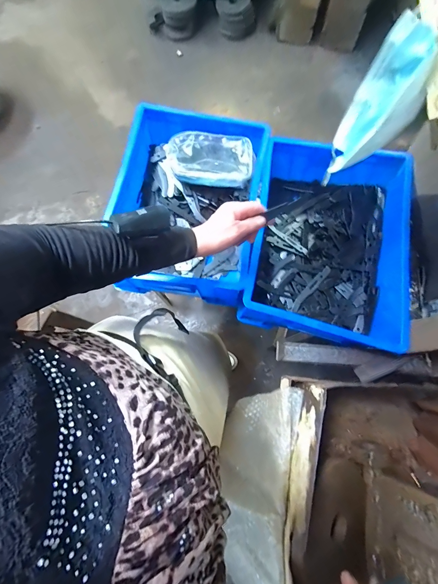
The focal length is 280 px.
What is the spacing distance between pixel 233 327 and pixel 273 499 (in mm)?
821

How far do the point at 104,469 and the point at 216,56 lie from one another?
230.0cm

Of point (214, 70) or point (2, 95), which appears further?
point (214, 70)

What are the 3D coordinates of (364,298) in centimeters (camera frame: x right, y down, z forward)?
(31.1, 1.4, 58.8)

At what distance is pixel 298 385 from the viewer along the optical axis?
0.515 m

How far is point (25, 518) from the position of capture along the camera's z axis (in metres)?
0.128

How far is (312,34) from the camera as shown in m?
1.583

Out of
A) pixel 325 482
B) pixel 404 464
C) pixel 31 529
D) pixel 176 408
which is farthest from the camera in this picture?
pixel 404 464

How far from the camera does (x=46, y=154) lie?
157.3 cm

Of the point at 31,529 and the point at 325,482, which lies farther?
the point at 325,482

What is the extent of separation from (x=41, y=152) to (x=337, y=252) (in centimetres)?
174.4

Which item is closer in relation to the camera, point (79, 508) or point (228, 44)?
point (79, 508)

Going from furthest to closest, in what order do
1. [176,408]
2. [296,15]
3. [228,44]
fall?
[228,44] > [296,15] > [176,408]

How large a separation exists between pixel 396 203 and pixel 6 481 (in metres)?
0.736

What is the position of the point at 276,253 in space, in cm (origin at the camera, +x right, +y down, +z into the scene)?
(13.1, -8.7, 62.5)

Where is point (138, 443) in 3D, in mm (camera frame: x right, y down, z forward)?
(-52, 98, 178)

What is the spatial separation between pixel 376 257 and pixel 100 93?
5.932 ft

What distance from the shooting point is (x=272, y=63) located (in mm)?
1714

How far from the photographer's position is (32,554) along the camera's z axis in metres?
0.129

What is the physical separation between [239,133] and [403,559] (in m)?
0.845

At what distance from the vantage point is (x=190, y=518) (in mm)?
190

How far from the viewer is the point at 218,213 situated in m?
0.417

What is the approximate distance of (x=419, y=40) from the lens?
0.953 feet
